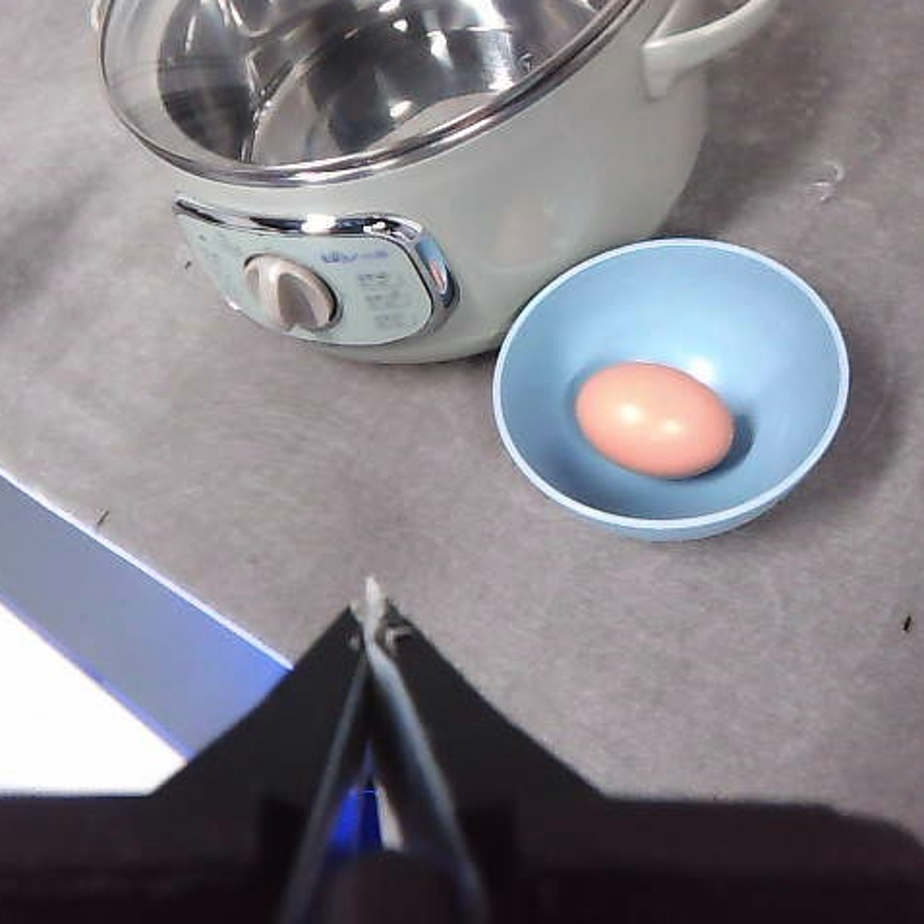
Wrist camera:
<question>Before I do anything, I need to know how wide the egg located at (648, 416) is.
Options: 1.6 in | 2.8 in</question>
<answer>1.6 in</answer>
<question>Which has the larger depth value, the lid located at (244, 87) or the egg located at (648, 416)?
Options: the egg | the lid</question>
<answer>the lid</answer>
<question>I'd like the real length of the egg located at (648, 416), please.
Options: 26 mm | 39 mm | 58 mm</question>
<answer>58 mm</answer>
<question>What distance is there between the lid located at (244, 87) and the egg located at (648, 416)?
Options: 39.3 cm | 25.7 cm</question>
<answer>25.7 cm</answer>
